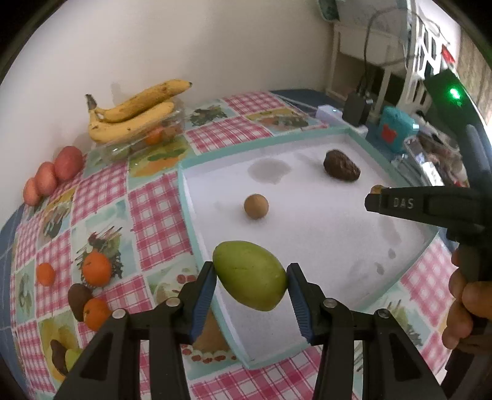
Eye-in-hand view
**Of the green mango and the dark wrinkled fruit, which has the smaller depth?**
green mango

**depth of the white tray
(Unit: cm) Digits only.**
18.4

**Before the grasp: does the green mango fit within a 2.5 cm grip aperture?**
Nope

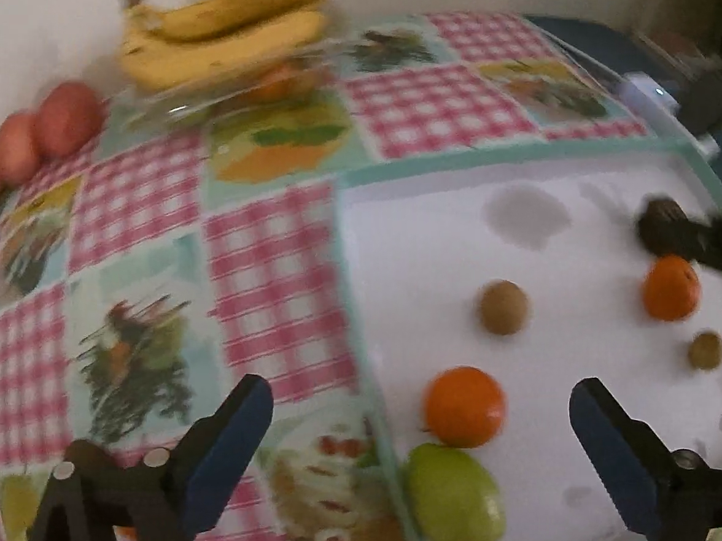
**Of the green fruit @ (455, 501) and the small brown fruit @ (705, 351), which has the smaller depth?**
green fruit

**depth of the kiwi
(Unit: cm) Digits only.**
17.0

